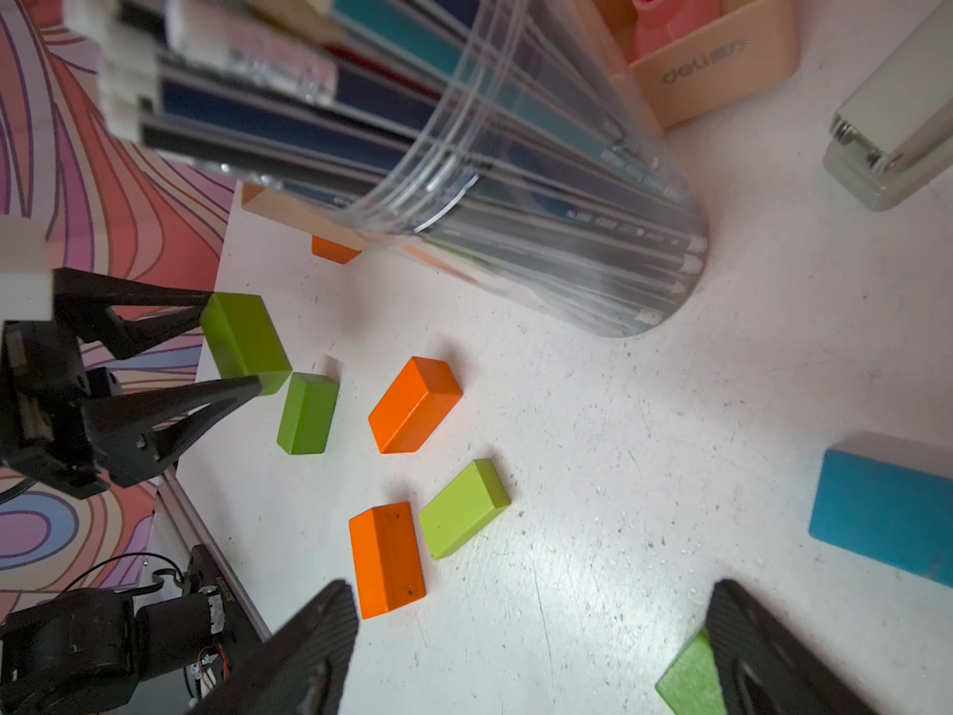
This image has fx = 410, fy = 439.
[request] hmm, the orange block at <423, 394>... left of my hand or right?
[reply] left
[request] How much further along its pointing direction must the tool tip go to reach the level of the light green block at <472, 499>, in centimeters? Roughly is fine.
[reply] 12 cm
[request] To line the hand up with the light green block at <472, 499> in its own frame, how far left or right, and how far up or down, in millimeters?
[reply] left by 39 mm / down by 84 mm
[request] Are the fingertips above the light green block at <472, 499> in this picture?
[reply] no
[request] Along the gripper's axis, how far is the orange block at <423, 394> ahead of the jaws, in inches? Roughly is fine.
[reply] 6 in
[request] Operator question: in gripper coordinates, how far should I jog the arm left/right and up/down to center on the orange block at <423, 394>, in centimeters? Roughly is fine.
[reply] left by 7 cm / down by 4 cm
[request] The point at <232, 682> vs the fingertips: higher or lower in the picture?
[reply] lower
